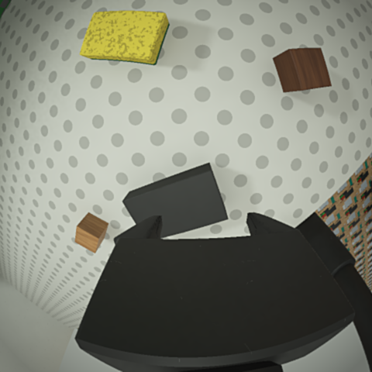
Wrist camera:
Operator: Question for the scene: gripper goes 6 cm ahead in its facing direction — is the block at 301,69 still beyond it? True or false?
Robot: false
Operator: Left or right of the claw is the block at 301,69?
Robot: right
